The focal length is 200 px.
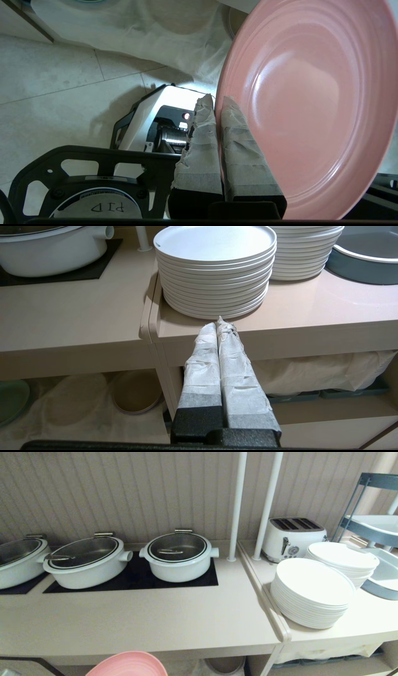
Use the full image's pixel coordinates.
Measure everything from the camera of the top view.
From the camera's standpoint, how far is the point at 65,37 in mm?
668

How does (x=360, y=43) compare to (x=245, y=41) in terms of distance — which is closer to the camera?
(x=245, y=41)

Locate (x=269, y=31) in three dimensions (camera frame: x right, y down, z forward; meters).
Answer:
(0.050, -0.061, 0.146)

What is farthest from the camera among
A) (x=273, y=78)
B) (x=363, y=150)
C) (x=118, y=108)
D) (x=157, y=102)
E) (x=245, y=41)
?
(x=118, y=108)

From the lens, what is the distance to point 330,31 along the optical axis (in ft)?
0.546

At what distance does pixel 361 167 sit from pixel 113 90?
1033 mm

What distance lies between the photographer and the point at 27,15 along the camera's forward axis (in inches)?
21.07

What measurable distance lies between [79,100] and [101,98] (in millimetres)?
97

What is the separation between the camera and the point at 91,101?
38.83 inches

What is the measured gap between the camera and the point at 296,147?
0.590 feet

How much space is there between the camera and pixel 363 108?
0.635 ft

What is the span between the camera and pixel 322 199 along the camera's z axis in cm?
18.8

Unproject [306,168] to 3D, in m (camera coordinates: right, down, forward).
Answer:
(0.099, 0.049, 0.186)

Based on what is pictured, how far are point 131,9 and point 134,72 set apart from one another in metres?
0.497

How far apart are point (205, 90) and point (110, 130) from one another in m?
0.560

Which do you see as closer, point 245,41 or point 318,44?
point 245,41

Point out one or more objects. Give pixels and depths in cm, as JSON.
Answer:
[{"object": "floor", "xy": [61, 81], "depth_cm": 92.7}]

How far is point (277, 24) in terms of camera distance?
146mm
